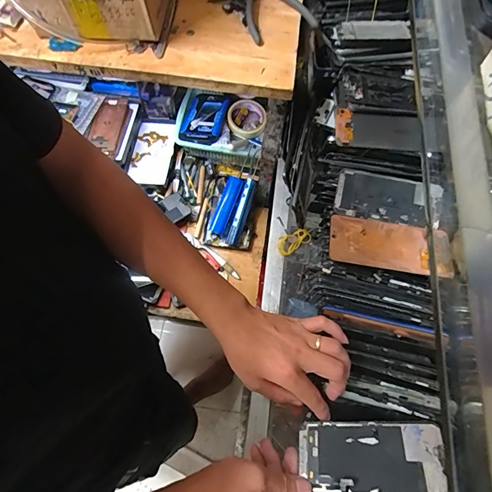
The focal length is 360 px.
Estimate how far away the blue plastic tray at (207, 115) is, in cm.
87.2
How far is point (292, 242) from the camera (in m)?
0.562
